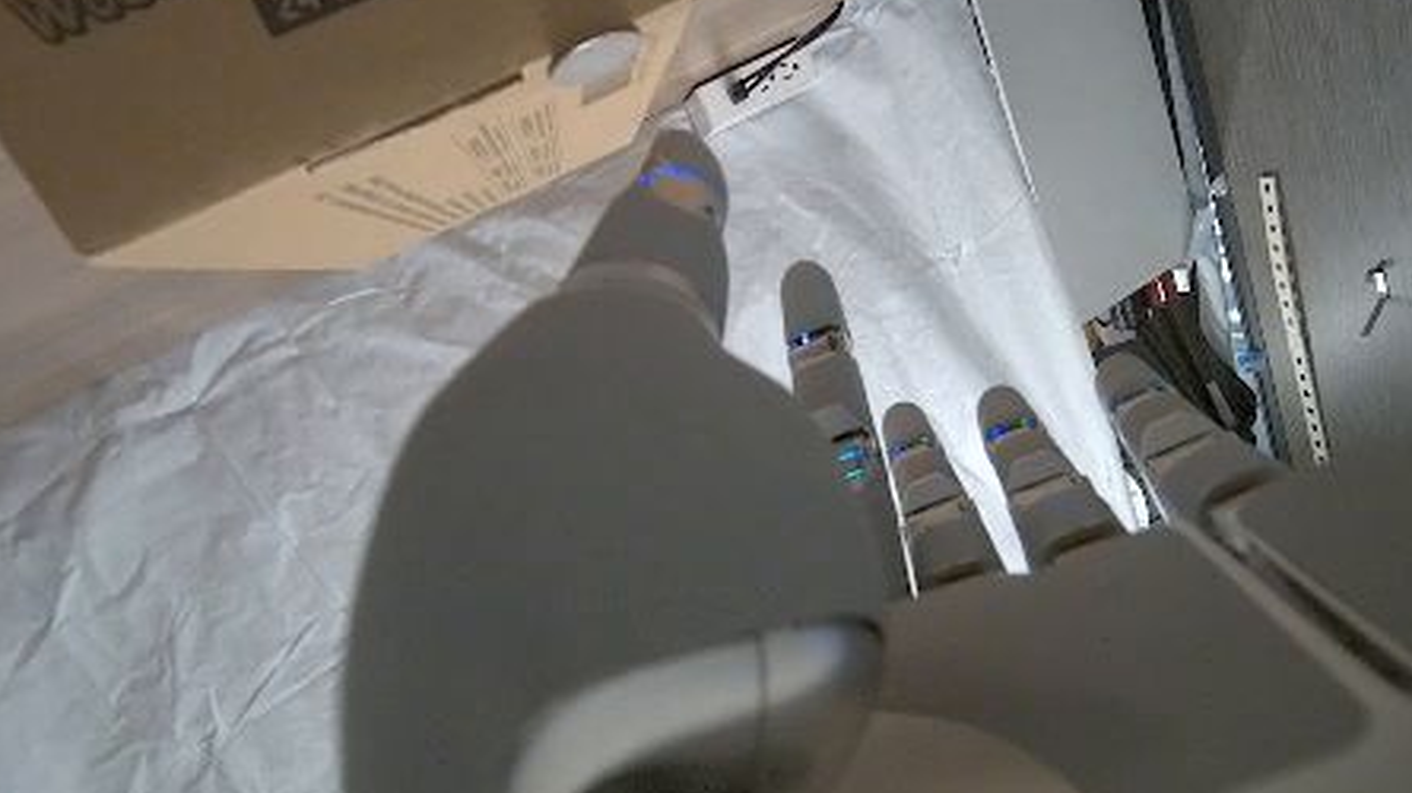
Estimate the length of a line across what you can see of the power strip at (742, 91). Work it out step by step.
Actual size ~ 14.0 cm
Endpoints: (694, 116), (810, 58)
Size in the image = sqrt((810 - 694)**2 + (116 - 58)**2) = 130 px
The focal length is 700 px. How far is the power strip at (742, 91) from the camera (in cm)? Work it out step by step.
Distance from the camera = focal length * actual size / size in the image = 700 * 14.0 / 130 = 75.4 cm
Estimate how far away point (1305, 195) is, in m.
1.558
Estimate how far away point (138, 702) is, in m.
0.759
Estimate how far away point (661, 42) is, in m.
0.194
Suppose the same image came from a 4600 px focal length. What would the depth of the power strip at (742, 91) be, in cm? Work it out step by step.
Distance from the camera = focal length * actual size / size in the image = 4600 * 14.0 / 130 = 495.4 cm
